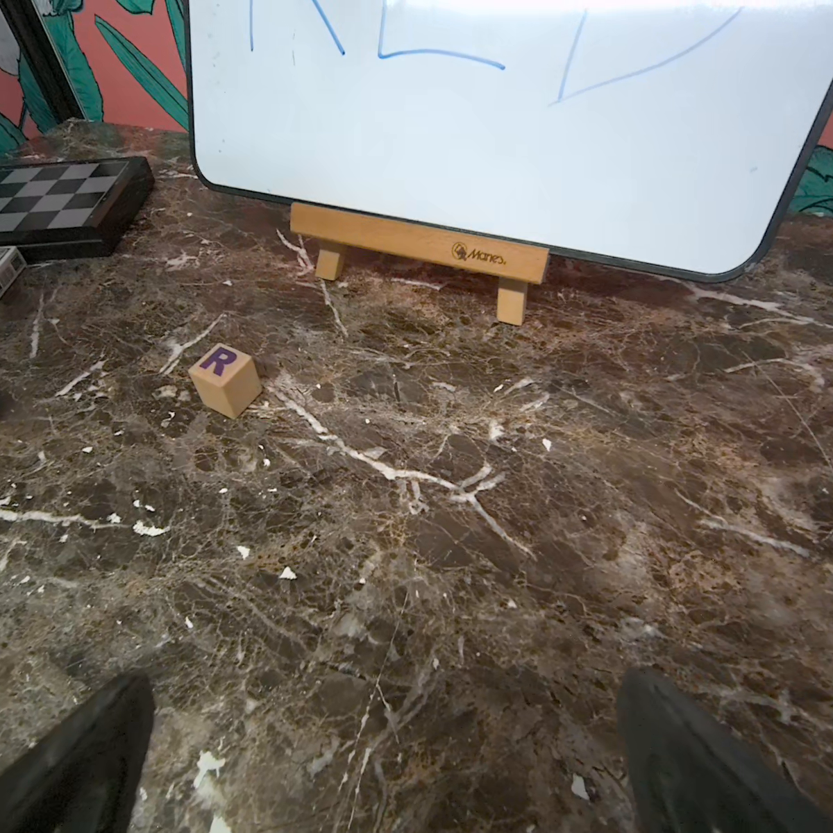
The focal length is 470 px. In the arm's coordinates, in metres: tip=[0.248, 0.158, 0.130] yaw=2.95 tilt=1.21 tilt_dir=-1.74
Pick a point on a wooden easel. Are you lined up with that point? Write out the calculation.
Wooden easel: pixel (343, 230)
Going straight down, the gripper lands at: (396, 791)
Gap right in the picture ≈ -0.030 m
Gap up in the picture ≈ 0.312 m
Picture right, in the arm's axes = (cos(yaw), sin(yaw)) = (cos(2.95), sin(2.95)) = (-0.982, 0.190)
Picture up, in the arm's axes = (-sin(yaw), cos(yaw)) = (-0.190, -0.982)
Move = gap right · picture right + gap up · picture up = -0.030 · (-0.982, 0.190) + 0.312 · (-0.190, -0.982) = (-0.030, -0.312) m
Goal = tip + move = (0.248, 0.158) + (-0.030, -0.312) = (0.218, -0.154) m
Length of the move = √((-0.030)² + (-0.312)²) = 0.313 m
Lined up (within 0.02 m)? 0.313 ≥ 0.02, so no
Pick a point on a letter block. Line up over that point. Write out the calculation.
Letter block: pixel (223, 374)
Going straight down, the gripper lands at: (396, 791)
Gap right in the picture ≈ -0.102 m
Gap up in the picture ≈ 0.194 m
Picture right, in the arm's axes = (cos(yaw), sin(yaw)) = (cos(2.95), sin(2.95)) = (-0.982, 0.190)
Picture up, in the arm's axes = (-sin(yaw), cos(yaw)) = (-0.190, -0.982)
Move = gap right · picture right + gap up · picture up = -0.102 · (-0.982, 0.190) + 0.194 · (-0.190, -0.982) = (0.063, -0.210) m
Goal = tip + move = (0.248, 0.158) + (0.063, -0.210) = (0.311, -0.052) m
Length of the move = √(0.063² + (-0.210)²) = 0.219 m
Lined up already (within 0.02 m)? 0.219 ≥ 0.02, so no
